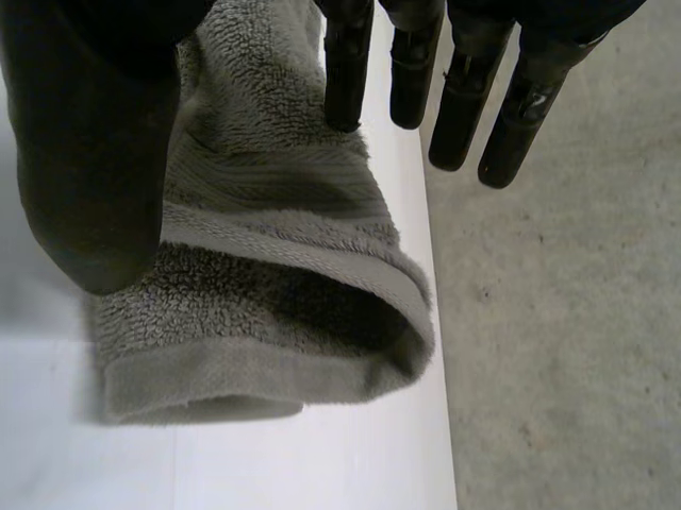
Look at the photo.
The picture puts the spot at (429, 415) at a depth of 0.545 m.
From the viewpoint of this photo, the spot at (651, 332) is 0.545 m away.
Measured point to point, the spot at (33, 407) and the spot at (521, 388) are 0.609 m apart.
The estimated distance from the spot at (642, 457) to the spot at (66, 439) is 0.644 m.
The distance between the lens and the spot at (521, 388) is 0.601 m.
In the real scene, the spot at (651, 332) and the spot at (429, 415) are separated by 0.313 m, point to point.
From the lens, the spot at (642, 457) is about 0.525 m away.
